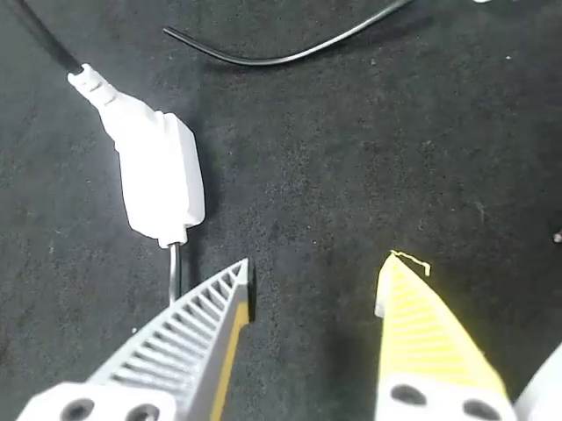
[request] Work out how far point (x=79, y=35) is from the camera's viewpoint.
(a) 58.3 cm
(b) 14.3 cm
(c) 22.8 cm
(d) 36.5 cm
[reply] c
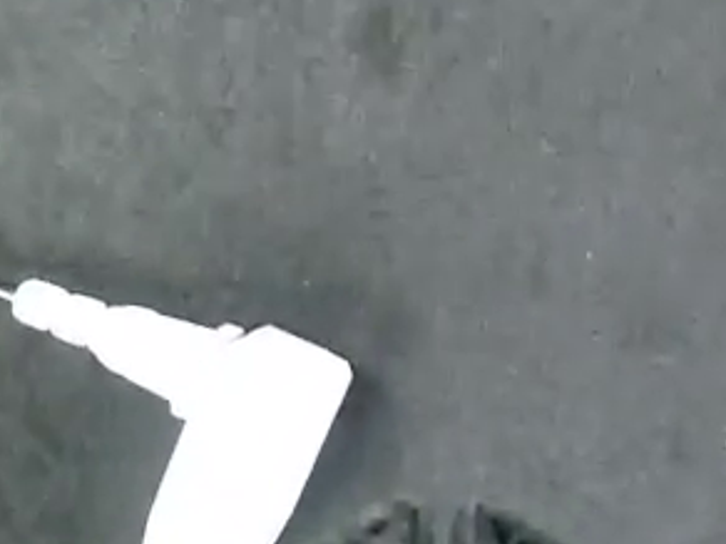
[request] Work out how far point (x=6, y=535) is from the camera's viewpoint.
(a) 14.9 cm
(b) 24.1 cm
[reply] b
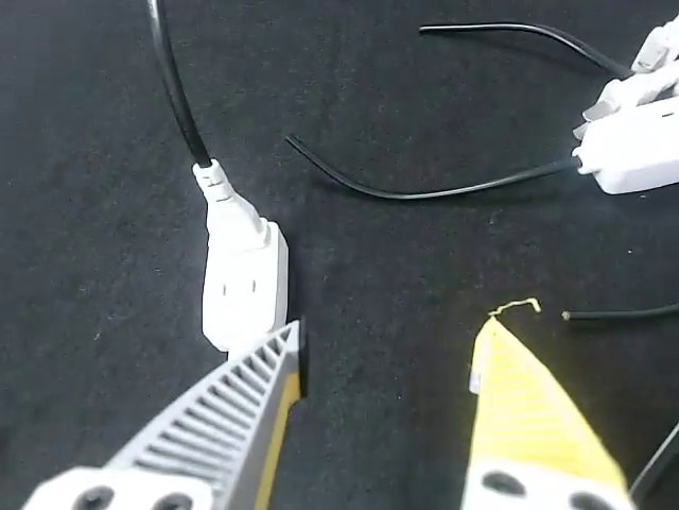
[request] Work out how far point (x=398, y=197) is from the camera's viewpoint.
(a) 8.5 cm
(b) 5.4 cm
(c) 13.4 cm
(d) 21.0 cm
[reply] d
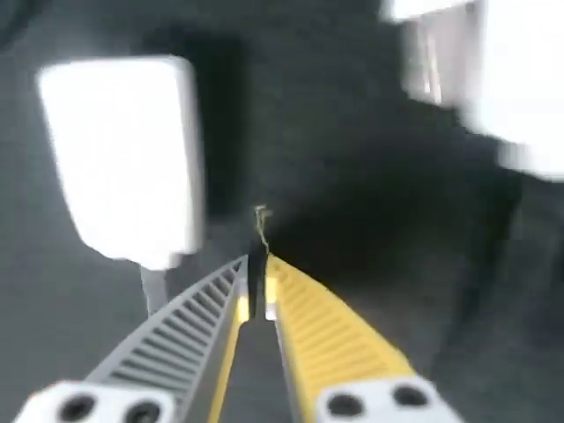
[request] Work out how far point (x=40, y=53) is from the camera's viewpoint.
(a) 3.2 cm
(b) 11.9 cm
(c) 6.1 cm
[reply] b
